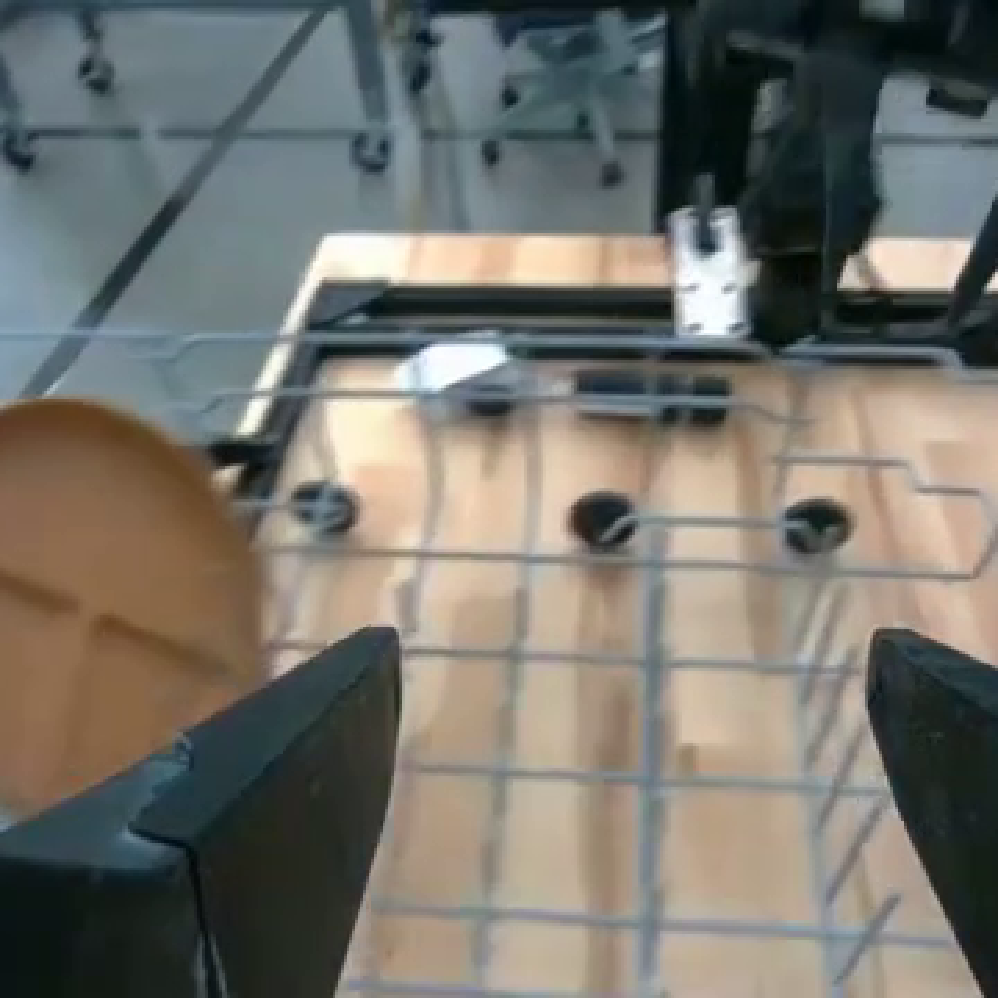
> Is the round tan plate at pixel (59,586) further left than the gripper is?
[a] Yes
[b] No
[a] Yes
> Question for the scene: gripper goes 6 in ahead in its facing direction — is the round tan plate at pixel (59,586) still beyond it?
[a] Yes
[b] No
[a] Yes
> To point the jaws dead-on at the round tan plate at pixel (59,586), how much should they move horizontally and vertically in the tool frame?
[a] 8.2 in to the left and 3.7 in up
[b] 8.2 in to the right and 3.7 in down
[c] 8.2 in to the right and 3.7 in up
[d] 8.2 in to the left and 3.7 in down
[d] 8.2 in to the left and 3.7 in down
